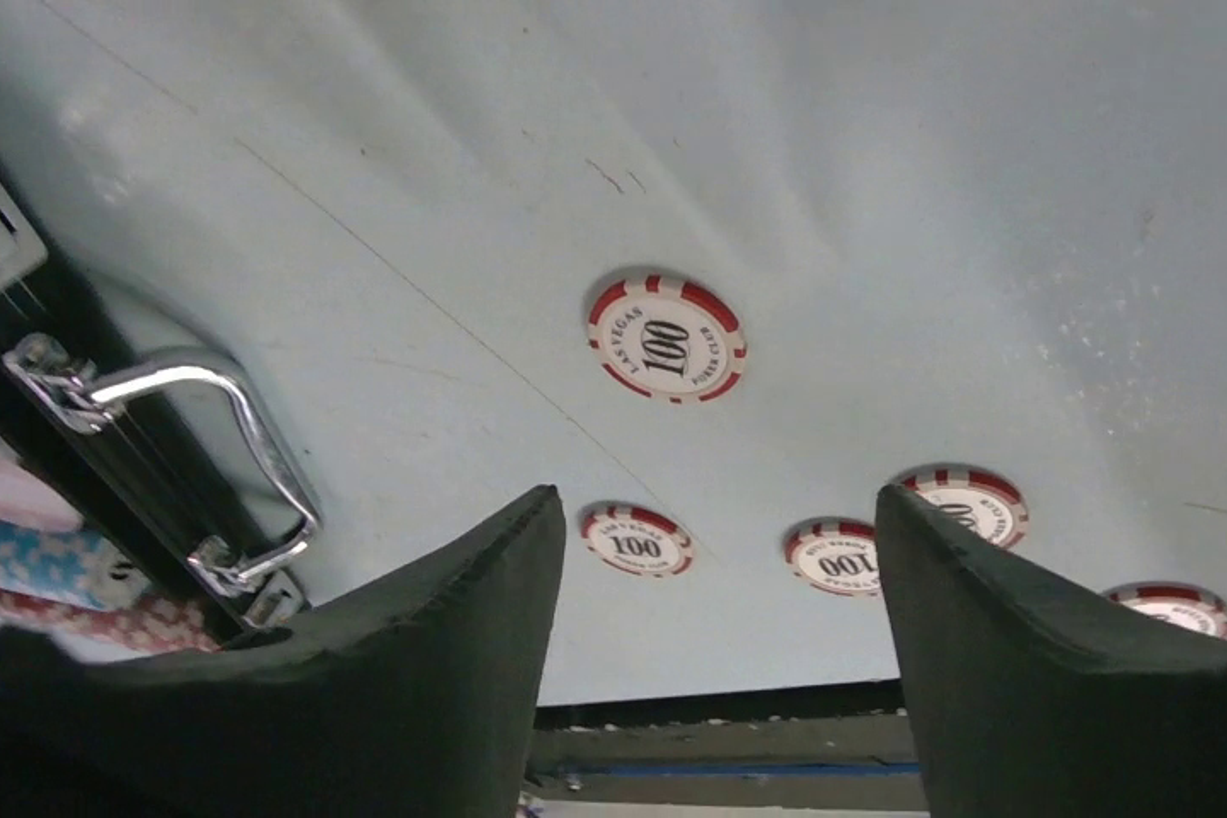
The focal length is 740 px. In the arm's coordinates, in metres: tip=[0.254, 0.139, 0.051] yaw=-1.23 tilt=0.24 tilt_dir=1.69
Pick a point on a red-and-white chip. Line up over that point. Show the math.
Red-and-white chip: pixel (667, 339)
Spot straight below the gripper: (761, 347)
Error right in the image: about -0.023 m
Error up in the image: about 0.001 m
Image right, in the arm's axes = (cos(yaw), sin(yaw)) = (cos(-1.23), sin(-1.23)) = (0.334, -0.942)
Image up, in the arm's axes = (-sin(yaw), cos(yaw)) = (0.942, 0.334)
Move = error right * image right + error up * image up = -0.023 * (0.334, -0.942) + 0.001 * (0.942, 0.334) = (-0.007, 0.022) m
Target = tip + move = (0.254, 0.139) + (-0.007, 0.022) = (0.247, 0.161) m
Distance to move = sqrt((-0.007)^2 + 0.022^2) = 0.023 m
Lined up already (within 0.02 m)? 0.023 >= 0.02, so no
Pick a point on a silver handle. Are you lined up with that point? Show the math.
Silver handle: pixel (84, 396)
Spot straight below the gripper: (761, 347)
Error right in the image: about -0.183 m
Error up in the image: about -0.020 m
Image right, in the arm's axes = (cos(yaw), sin(yaw)) = (cos(-1.23), sin(-1.23)) = (0.334, -0.942)
Image up, in the arm's axes = (-sin(yaw), cos(yaw)) = (0.942, 0.334)
Move = error right * image right + error up * image up = -0.183 * (0.334, -0.942) + (-0.020) * (0.942, 0.334) = (-0.080, 0.166) m
Target = tip + move = (0.254, 0.139) + (-0.080, 0.166) = (0.174, 0.305) m
Distance to move = sqrt((-0.080)^2 + 0.166^2) = 0.184 m
Lined up (within 0.02 m)? 0.184 >= 0.02, so no
